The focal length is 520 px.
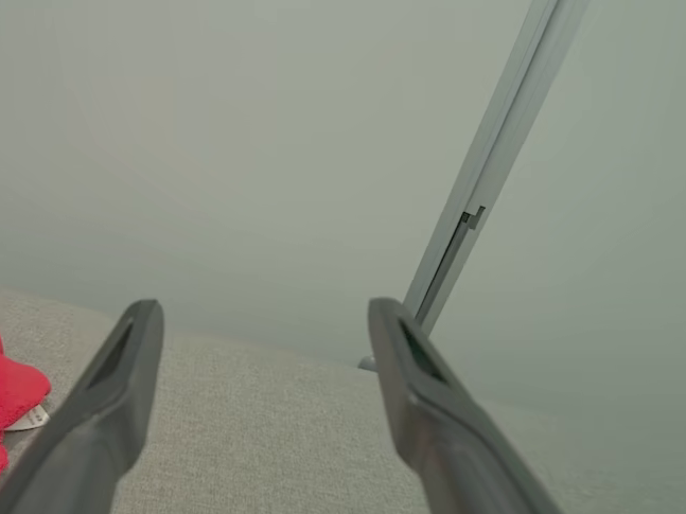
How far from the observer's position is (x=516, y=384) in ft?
2.887

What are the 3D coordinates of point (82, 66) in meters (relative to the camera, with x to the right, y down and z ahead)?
(-0.305, -0.224, 0.569)

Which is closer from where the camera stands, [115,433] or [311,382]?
[115,433]

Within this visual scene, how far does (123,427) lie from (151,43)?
1.968 ft

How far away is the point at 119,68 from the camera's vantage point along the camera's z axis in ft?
1.897

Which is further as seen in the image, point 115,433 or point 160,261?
point 160,261

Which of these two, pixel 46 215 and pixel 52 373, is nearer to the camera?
pixel 52 373

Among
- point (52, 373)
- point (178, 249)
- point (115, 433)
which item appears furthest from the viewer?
point (178, 249)

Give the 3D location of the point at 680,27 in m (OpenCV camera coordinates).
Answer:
(0.416, -0.287, 0.686)

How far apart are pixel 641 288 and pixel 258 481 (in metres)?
0.725

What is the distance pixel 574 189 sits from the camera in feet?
2.483

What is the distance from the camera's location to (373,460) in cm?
36.5

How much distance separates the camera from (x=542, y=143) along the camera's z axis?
725mm

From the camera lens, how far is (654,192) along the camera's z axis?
2.539ft

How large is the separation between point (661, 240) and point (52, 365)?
80.7cm

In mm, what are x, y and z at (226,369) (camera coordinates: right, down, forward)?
(-96, 91, 418)

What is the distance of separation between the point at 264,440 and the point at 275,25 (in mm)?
465

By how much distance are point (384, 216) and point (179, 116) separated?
0.979 feet

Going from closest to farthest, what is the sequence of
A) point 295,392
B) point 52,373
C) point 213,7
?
point 52,373 < point 295,392 < point 213,7

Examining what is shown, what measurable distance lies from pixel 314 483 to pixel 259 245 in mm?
421

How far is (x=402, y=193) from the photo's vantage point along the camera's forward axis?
71.2cm

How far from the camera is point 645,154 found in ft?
2.460

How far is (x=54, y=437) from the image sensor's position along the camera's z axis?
6.8 cm
